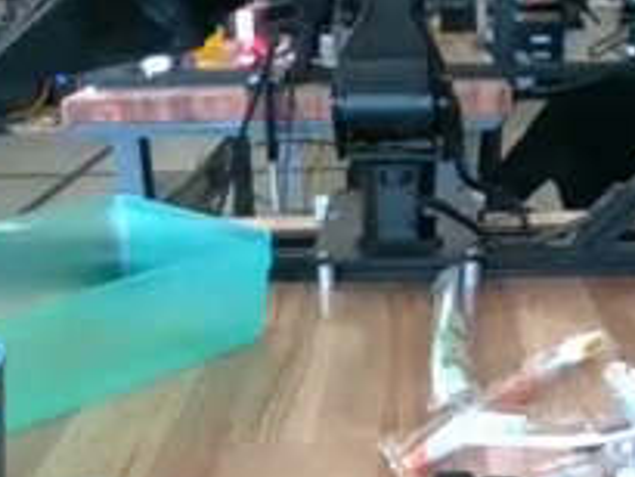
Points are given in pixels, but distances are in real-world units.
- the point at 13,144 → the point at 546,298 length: 503.2 centimetres
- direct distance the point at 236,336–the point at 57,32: 28.4 centimetres
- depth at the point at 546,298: 70.7 centimetres
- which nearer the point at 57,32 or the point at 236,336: the point at 57,32
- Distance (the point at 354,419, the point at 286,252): 27.8 centimetres
